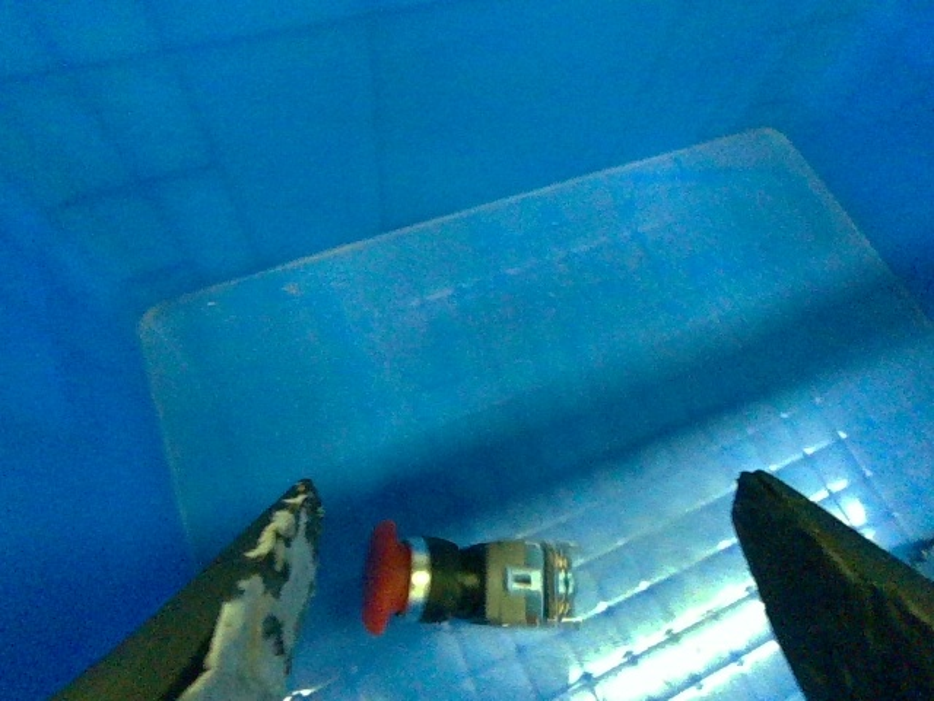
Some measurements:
required lateral move for the round red mushroom-cap push button - Left.
the round red mushroom-cap push button camera range - 20.4 centimeters.
gripper-frame vertical shift to the round red mushroom-cap push button - Down by 9.4 centimeters.
